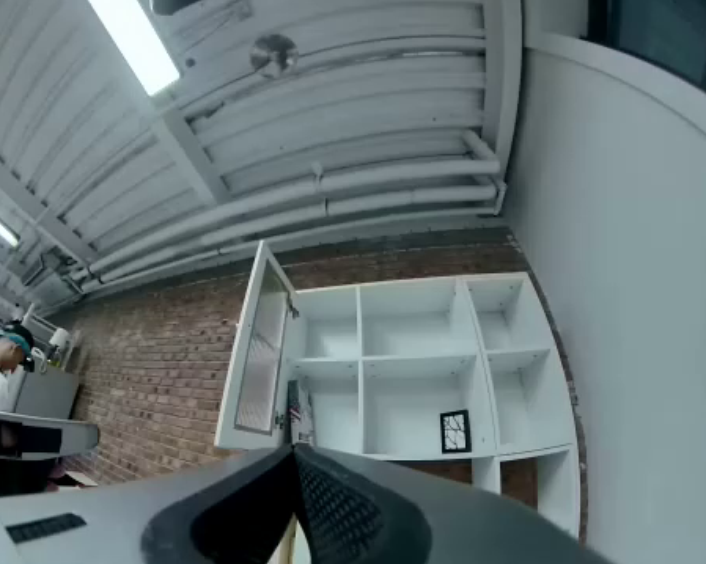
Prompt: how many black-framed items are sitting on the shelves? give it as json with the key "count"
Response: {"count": 1}

Prompt: What depth would a depth sensor at the camera report for pixel (250, 187)? [millimeters] Just the number.
Response: 1566

Prompt: Could you check which is nearer to the camera, pixel (222, 336) or the door @ (260, 355)?
Response: door @ (260, 355)

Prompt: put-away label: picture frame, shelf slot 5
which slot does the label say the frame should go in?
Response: shelf slot 5

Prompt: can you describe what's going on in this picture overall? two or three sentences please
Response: a wide-angle view shows a white shelving unit with an open glass-paneled door against a brick wall, with a dark gripper in the foreground. the shelves are mostly empty apart from a small black-framed item and some books or magazines. there's a white ceiling with pipes and a bright light above, and a person is partly visible at the far left.

Prompt: Which one is farther, camera-wise: pixel (123, 398) or pixel (271, 355)?
Response: pixel (123, 398)

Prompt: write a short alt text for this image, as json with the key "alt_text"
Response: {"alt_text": "wide-angle view of a mostly empty white shelving unit against a brick wall, with a gripper in the foreground"}

